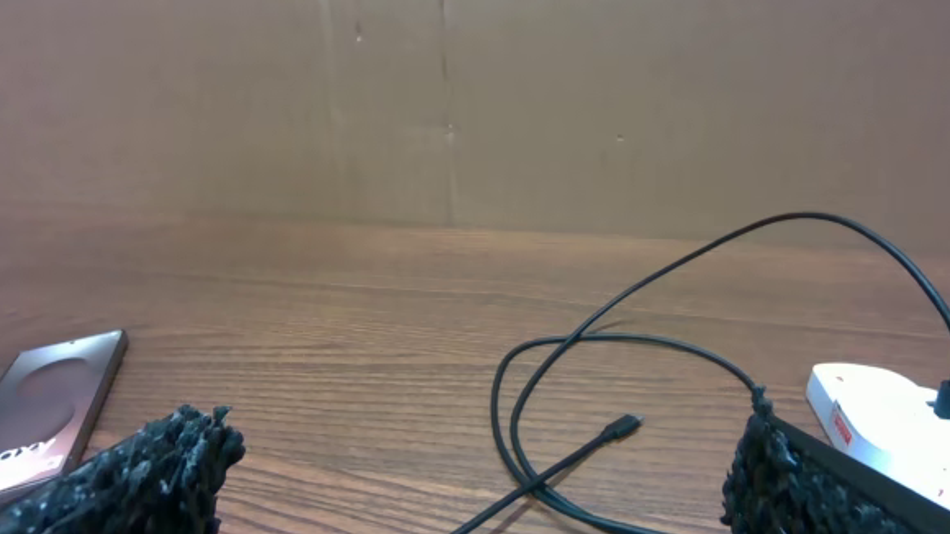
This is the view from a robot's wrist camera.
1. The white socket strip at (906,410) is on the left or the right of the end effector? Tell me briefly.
For the white socket strip at (906,410), it's right.
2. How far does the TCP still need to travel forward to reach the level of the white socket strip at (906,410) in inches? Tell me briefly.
5.9 in from the fingertips.
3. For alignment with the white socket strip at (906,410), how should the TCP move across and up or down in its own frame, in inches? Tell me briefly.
You'd move 8.9 in to the right and 5.0 in down.
